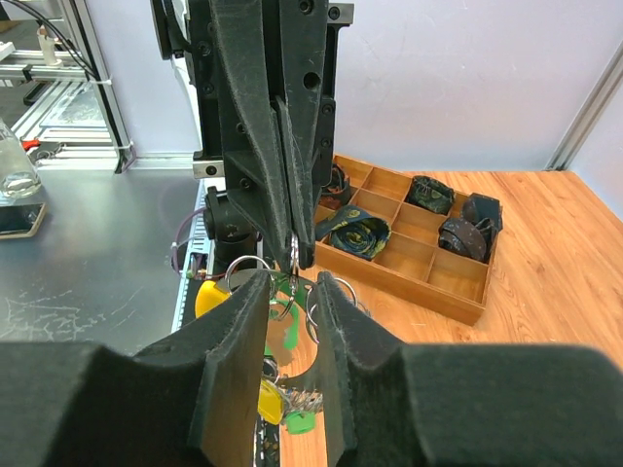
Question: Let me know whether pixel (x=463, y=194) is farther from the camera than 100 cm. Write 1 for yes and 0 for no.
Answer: 0

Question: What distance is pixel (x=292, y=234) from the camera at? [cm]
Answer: 15.1

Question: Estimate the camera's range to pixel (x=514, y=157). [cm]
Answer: 92.2

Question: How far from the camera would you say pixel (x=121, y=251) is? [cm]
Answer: 63.4

